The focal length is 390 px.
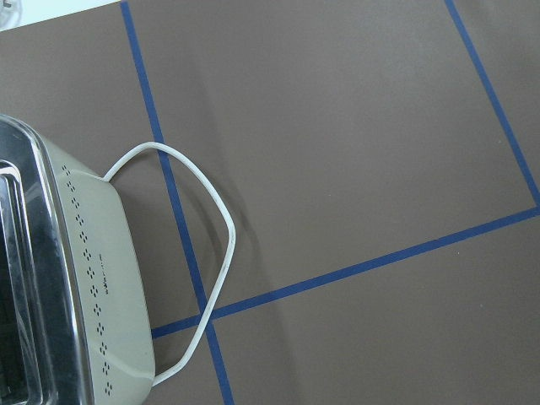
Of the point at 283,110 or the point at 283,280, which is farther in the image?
the point at 283,110

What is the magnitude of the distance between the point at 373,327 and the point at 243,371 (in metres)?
0.146

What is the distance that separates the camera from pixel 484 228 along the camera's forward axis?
0.448 meters

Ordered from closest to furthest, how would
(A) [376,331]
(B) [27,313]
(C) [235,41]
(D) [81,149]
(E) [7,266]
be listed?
1. (B) [27,313]
2. (E) [7,266]
3. (A) [376,331]
4. (D) [81,149]
5. (C) [235,41]

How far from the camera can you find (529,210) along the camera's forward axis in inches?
17.87

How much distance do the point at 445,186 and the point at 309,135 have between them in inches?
6.70

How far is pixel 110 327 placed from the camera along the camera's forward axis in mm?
294

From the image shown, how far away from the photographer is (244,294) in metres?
0.427

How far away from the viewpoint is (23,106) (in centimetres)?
46.3

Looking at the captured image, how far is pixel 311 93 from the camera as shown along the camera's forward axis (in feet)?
1.561

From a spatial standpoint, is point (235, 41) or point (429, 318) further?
point (235, 41)

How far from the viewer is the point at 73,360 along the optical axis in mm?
241

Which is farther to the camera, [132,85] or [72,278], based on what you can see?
[132,85]

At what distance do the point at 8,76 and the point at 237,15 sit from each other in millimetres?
288

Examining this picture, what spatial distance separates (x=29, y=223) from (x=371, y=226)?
332 mm

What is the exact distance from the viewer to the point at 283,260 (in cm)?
43.6

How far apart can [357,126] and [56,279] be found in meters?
0.354

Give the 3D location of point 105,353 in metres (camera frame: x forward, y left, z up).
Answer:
(0.275, 0.116, -0.106)

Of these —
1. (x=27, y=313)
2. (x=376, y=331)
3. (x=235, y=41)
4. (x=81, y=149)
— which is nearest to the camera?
(x=27, y=313)

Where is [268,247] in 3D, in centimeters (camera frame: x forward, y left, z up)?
(43.8, 0.1, -4.9)

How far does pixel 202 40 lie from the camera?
0.486 meters

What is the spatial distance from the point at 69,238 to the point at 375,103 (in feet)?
1.206

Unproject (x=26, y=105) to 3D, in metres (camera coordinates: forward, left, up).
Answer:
(0.464, 0.289, 0.117)
